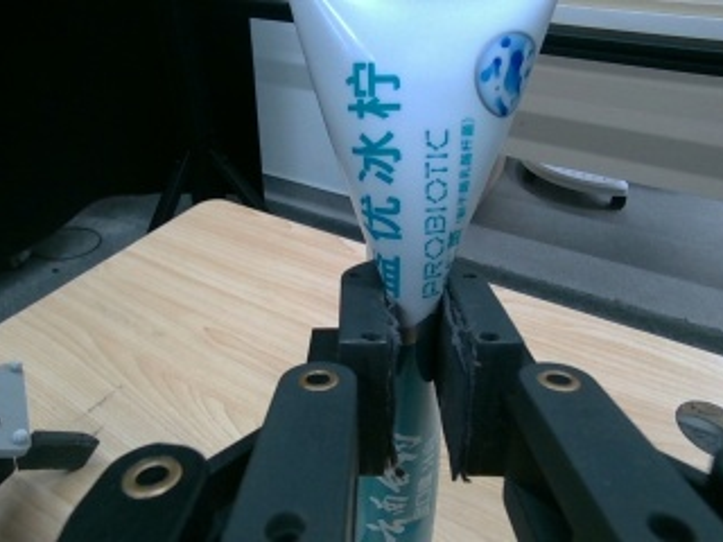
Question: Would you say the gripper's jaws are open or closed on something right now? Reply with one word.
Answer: Closed

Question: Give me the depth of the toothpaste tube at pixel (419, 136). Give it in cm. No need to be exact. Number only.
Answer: 7

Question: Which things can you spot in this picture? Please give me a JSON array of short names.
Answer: ["toothpaste tube", "black gripper", "wooden tabletop", "grey floor", "cable"]

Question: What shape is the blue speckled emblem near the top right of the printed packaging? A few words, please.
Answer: Round, like a circle

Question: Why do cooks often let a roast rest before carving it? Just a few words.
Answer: To keep the juices in

